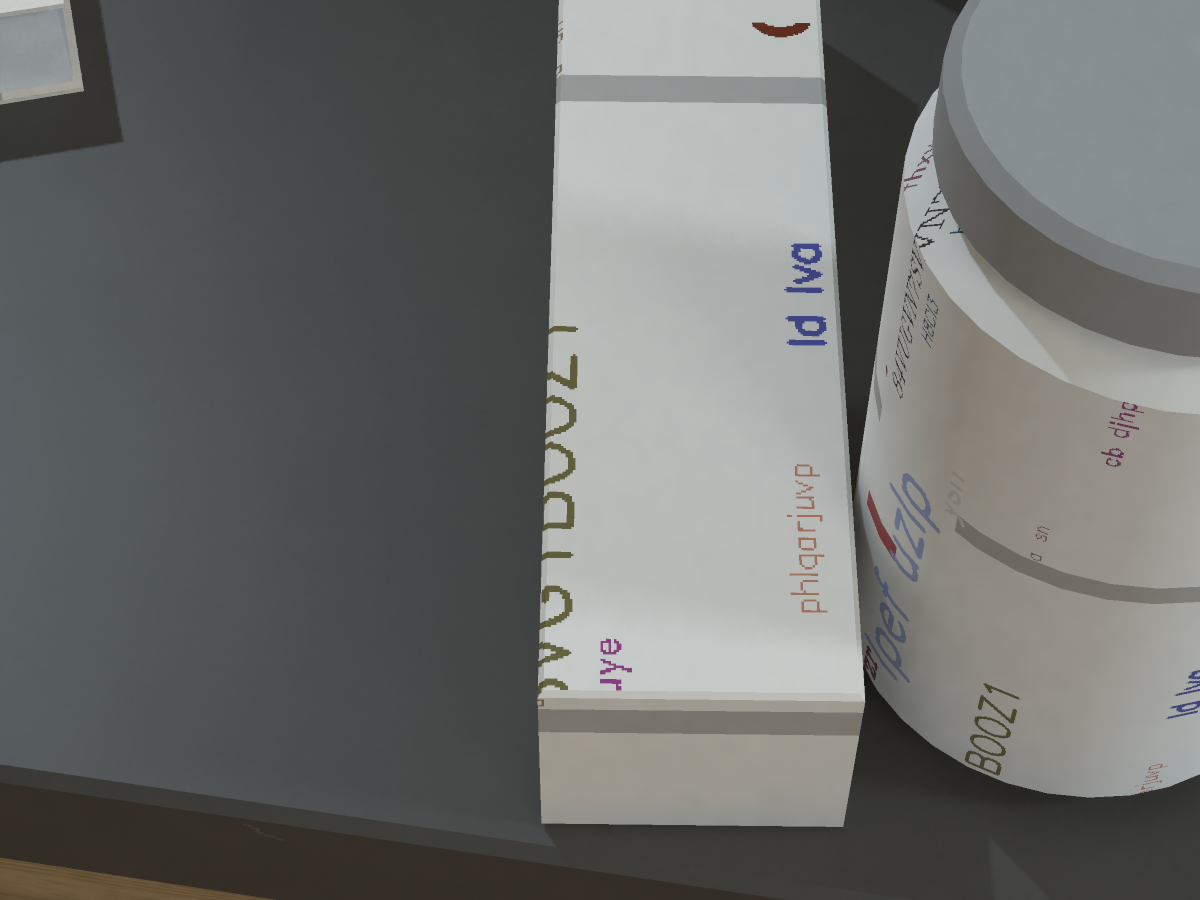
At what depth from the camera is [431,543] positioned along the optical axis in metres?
0.391

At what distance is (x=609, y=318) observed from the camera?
371mm

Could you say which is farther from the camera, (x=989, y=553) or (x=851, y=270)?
(x=851, y=270)

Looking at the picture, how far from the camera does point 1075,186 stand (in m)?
0.278

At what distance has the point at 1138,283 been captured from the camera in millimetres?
273

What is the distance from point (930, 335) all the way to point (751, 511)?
2.14 inches

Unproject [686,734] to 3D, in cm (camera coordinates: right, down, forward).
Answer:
(1.2, 4.0, 33.8)

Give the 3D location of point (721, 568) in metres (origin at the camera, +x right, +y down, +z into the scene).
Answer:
(0.017, 0.017, 0.343)

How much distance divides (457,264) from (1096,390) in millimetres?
167

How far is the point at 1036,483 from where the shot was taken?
30.3 cm

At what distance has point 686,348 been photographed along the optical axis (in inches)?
14.47

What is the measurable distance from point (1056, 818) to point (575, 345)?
101 mm

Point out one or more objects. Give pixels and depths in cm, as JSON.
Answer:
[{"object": "box", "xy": [695, 427], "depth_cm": 35.8}]

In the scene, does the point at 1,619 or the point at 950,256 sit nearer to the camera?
the point at 950,256

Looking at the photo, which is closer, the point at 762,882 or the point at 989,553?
the point at 989,553

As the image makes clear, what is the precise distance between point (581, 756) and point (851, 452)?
8.6 centimetres

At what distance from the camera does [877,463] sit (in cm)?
33.9

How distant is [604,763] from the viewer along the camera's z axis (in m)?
0.345
